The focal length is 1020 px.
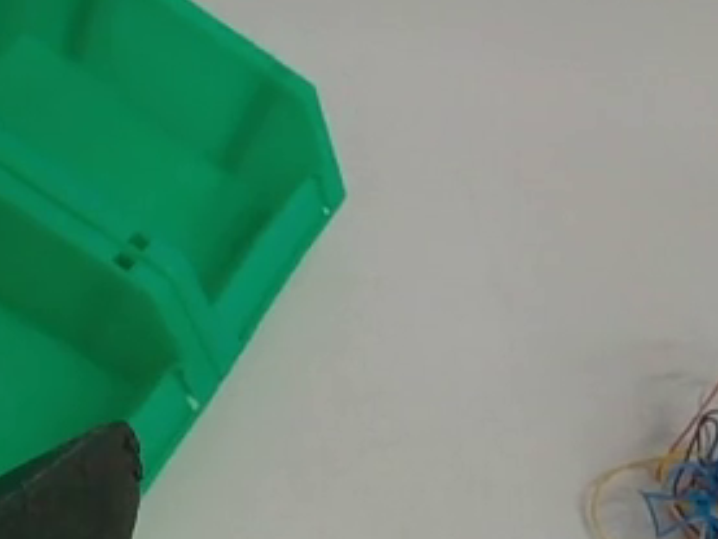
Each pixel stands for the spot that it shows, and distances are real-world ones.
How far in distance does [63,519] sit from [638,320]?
0.48 m

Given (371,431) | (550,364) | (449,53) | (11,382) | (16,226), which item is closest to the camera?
(16,226)

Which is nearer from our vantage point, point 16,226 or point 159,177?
point 16,226

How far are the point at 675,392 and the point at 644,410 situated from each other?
0.087ft

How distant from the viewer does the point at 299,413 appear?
46.3 cm

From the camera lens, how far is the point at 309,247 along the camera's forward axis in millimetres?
473

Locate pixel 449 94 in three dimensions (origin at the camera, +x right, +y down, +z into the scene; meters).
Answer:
(0.053, -0.101, 0.594)

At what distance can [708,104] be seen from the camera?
0.68 metres

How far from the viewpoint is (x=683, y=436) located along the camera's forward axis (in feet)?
1.75

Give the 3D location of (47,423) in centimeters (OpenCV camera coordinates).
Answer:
(-12.4, 6.2, 41.7)

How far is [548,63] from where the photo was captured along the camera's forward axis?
63.9cm

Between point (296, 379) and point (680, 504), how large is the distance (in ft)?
0.67

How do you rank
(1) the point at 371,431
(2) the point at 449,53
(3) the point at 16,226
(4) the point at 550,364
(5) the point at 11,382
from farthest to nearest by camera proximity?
(2) the point at 449,53
(4) the point at 550,364
(1) the point at 371,431
(5) the point at 11,382
(3) the point at 16,226

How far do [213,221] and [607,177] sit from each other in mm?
251

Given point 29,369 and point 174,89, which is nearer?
point 29,369

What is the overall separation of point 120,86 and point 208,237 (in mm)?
83

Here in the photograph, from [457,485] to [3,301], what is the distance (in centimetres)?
21.5

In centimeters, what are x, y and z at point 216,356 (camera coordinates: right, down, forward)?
(-5.7, 3.6, 41.8)

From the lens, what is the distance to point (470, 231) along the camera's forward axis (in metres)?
0.55

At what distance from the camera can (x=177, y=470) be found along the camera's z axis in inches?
16.96

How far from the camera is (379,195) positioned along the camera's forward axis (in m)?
0.54

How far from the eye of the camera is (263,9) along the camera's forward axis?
0.57m

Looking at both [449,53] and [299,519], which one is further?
[449,53]
